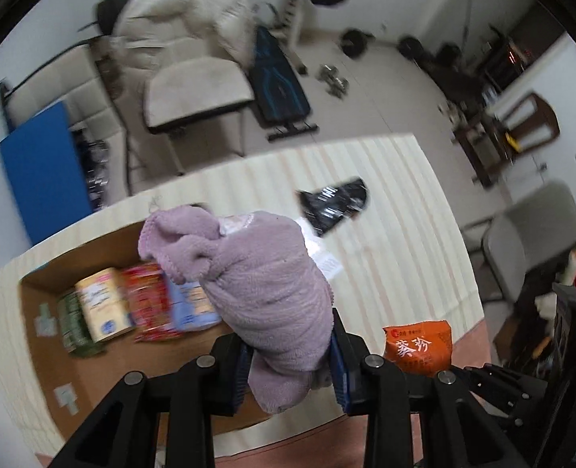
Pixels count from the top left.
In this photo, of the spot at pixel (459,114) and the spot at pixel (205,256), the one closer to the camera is the spot at pixel (205,256).
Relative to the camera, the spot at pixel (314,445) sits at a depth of 29.0 centimeters.
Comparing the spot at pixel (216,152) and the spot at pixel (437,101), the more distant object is the spot at pixel (437,101).
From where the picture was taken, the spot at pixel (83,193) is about 55.8 centimeters away.
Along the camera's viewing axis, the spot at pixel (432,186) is 46.5 centimeters out.
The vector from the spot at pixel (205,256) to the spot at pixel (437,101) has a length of 249.1 centimeters.
